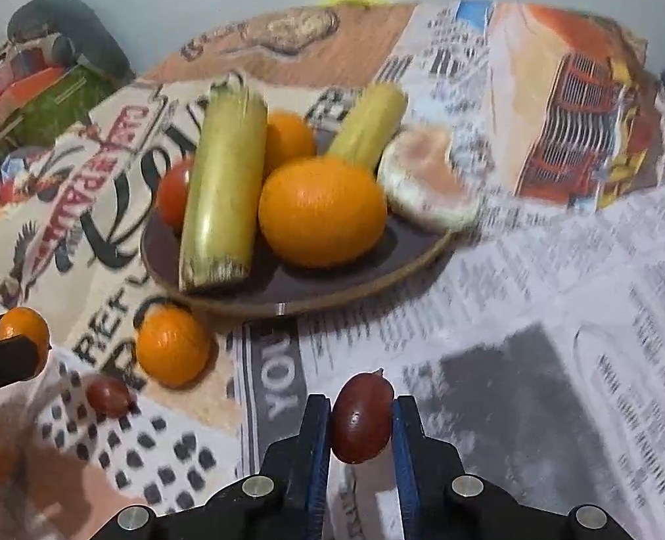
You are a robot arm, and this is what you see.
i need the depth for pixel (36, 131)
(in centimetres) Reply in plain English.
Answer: Close to 108.3 cm.
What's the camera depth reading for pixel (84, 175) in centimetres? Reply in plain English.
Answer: The camera is 34.5 cm from pixel (84, 175).
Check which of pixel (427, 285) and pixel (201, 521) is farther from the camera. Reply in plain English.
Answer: That's pixel (427, 285).
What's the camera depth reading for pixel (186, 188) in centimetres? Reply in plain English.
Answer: 21.5 cm from the camera.
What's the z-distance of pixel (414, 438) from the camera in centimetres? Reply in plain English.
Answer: Depth: 9.3 cm.
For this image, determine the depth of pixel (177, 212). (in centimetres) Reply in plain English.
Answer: Around 21.8 cm.
